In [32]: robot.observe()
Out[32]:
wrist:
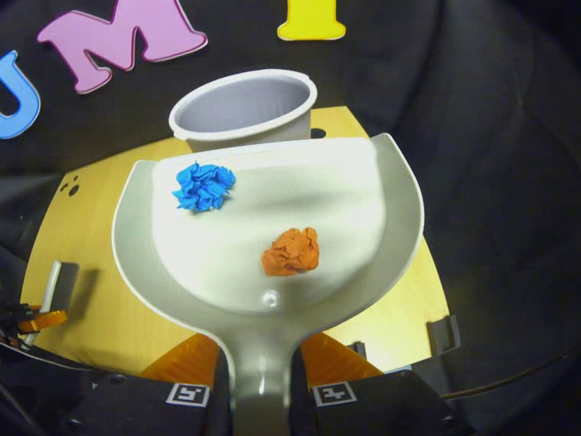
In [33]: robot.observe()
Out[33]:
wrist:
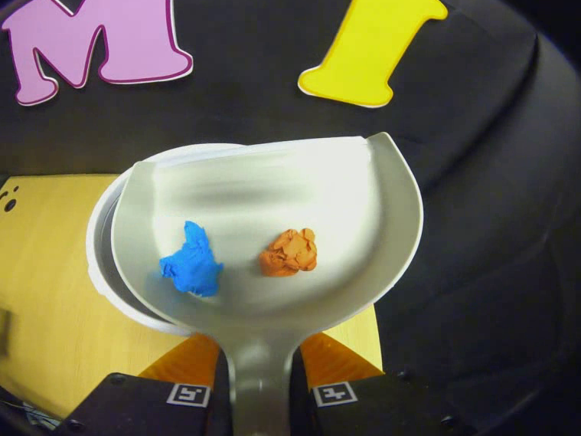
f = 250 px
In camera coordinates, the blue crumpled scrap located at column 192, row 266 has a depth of 15.4 cm.
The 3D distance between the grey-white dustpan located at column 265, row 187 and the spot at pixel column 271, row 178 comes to 0.9 cm.
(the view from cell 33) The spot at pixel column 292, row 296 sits 14.9 cm from the camera.
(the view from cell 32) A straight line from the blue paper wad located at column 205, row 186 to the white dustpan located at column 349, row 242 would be 11.2 cm long.
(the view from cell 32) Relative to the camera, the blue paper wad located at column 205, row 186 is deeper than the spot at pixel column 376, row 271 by 3.2 cm.
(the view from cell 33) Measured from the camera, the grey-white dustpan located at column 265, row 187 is 17.5 cm away.
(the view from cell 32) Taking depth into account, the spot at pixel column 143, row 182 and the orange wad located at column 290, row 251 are 13.1 cm apart.
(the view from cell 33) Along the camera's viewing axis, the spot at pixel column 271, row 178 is 17.4 cm out.
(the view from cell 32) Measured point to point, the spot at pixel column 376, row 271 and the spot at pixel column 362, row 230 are 3.7 cm apart.
